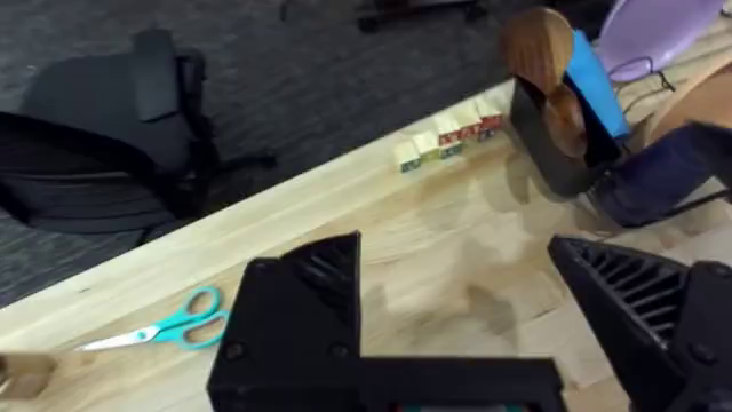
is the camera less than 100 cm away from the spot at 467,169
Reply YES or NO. YES.
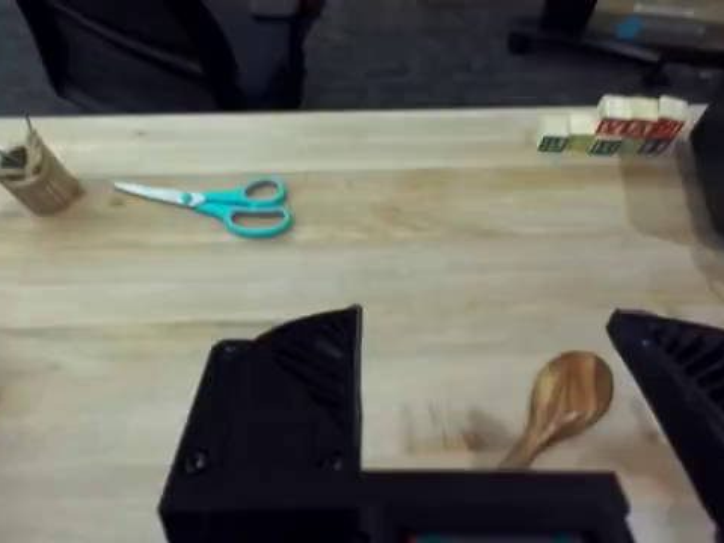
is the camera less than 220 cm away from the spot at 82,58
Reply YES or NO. YES.
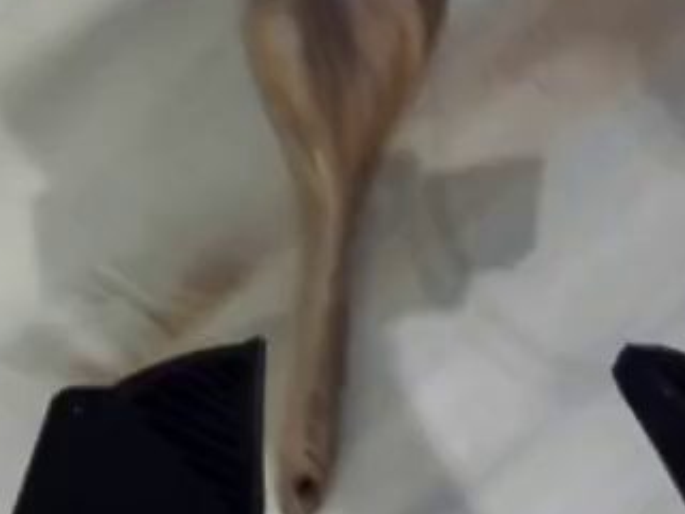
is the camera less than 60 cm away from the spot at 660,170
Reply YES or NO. YES.
